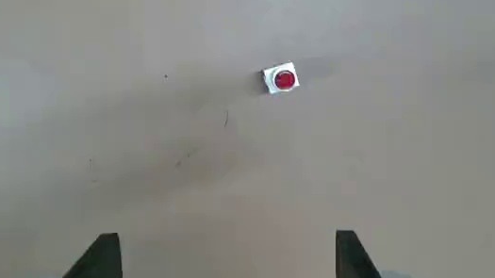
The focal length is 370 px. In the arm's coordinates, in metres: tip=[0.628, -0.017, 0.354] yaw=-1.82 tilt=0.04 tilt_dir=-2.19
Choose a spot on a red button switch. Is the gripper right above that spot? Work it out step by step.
Red button switch: at (281, 78)
Spot straight below the gripper: (236, 113)
Error right in the picture ~ 0.055 m
Error up in the picture ~ 0.050 m
Picture right, in the arm's axes = (cos(yaw), sin(yaw)) = (cos(-1.82), sin(-1.82)) = (-0.247, -0.969)
Picture up, in the arm's axes = (-sin(yaw), cos(yaw)) = (0.969, -0.247)
Move = error right * picture right + error up * picture up = 0.055 * (-0.247, -0.969) + 0.050 * (0.969, -0.247) = (0.035, -0.066) m
New position = tip + move = (0.628, -0.017) + (0.035, -0.066) = (0.663, -0.083) m
Distance to move = sqrt(0.035**2 + (-0.066)**2) = 0.075 m
Lined up (within 0.02 m)? 0.075 >= 0.02, so no
